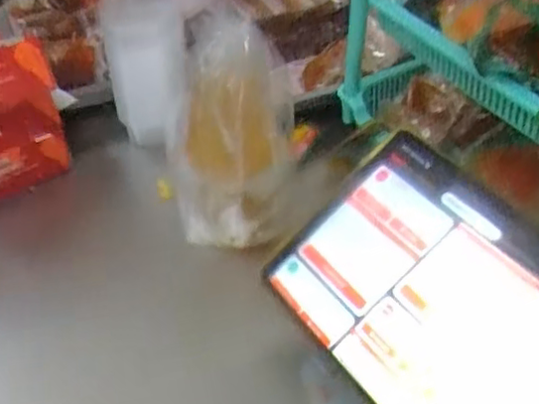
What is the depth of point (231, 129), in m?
0.534
